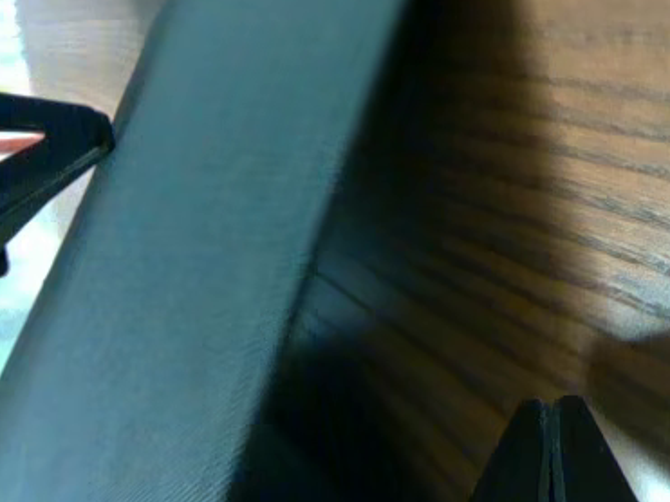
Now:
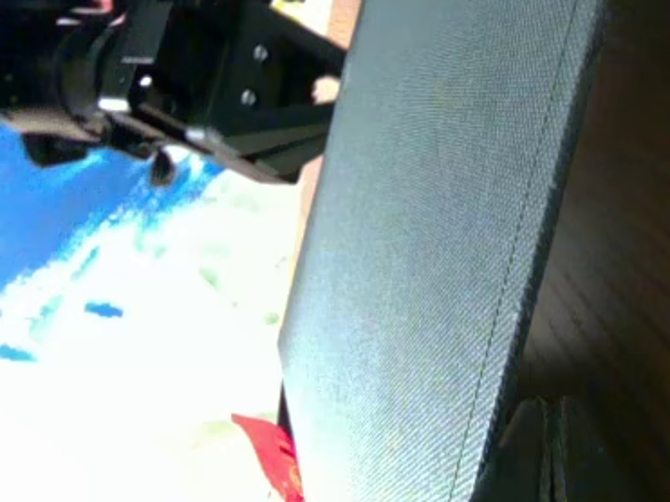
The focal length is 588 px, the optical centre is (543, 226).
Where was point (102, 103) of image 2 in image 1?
out of view
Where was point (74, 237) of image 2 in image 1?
out of view
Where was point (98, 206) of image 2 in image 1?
out of view
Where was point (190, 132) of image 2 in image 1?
out of view
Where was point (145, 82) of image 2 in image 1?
out of view
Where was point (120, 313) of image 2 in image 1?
out of view
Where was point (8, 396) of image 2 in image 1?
out of view
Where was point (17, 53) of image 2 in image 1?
out of view
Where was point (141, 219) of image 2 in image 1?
out of view
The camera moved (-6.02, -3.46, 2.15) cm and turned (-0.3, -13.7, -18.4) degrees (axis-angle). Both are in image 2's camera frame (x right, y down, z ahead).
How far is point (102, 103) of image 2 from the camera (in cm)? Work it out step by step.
Same point in image 1: out of view, so can't triangulate
Depth ≈ 22.6 cm
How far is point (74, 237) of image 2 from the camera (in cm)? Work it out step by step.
Same point in image 1: out of view, so can't triangulate
Depth ≈ 107.9 cm
